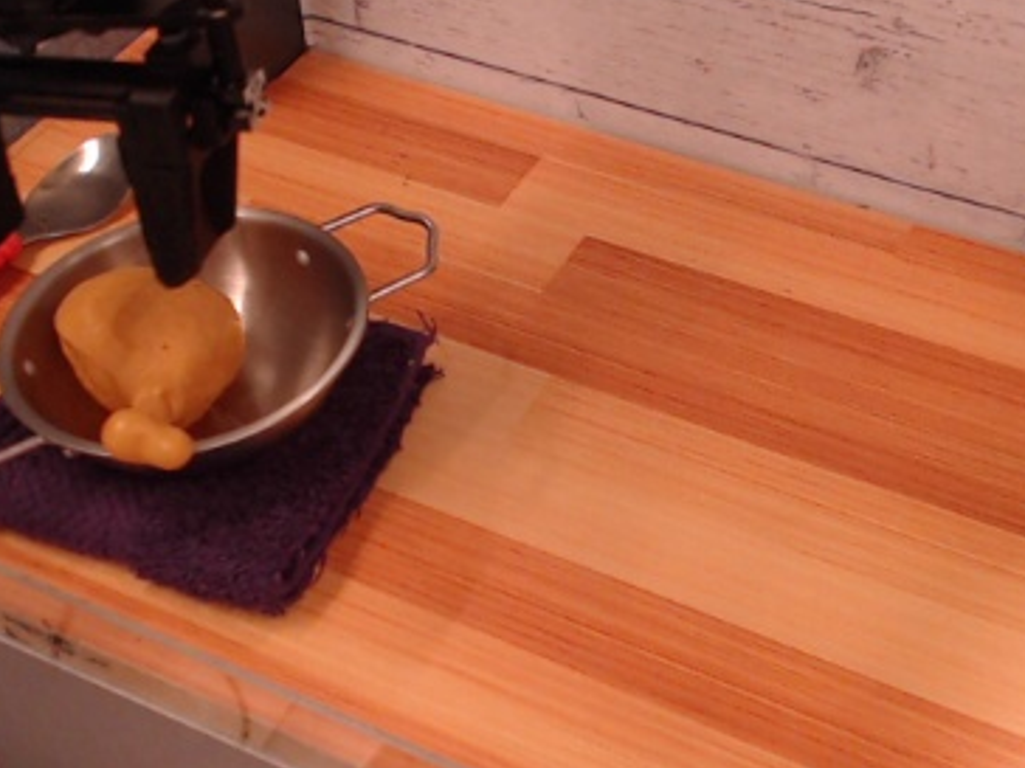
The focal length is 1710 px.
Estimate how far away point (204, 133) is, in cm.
36.6
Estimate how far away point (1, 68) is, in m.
0.37
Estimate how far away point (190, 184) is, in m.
0.36
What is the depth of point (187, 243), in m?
0.38
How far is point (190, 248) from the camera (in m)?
0.38
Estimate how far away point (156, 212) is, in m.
0.37
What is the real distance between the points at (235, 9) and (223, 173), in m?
0.05
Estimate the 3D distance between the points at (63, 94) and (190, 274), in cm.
4.7
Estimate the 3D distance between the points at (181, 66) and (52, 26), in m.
0.03
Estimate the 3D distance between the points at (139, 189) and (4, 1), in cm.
4.7
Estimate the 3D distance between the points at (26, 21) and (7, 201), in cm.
7.2
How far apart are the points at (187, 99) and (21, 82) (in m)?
0.04
